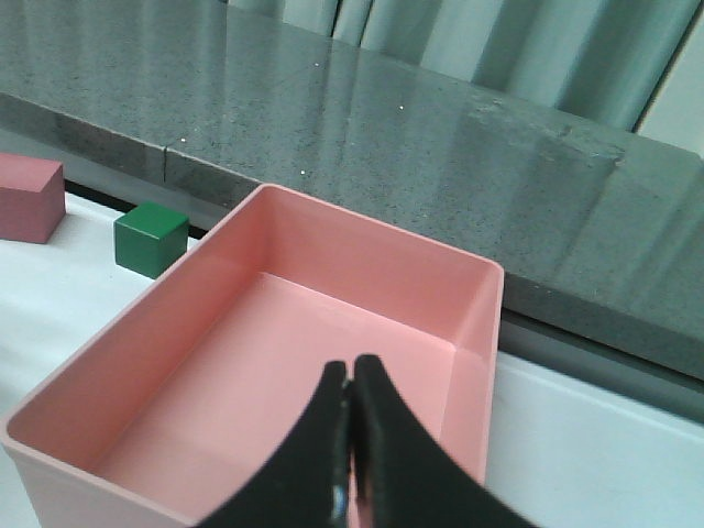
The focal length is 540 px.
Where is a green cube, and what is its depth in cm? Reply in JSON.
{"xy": [152, 231], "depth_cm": 50.6}
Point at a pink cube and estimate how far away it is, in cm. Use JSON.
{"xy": [33, 204], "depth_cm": 50.4}
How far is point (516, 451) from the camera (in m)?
0.45
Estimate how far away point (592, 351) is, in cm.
53.0
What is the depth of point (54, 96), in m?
0.58
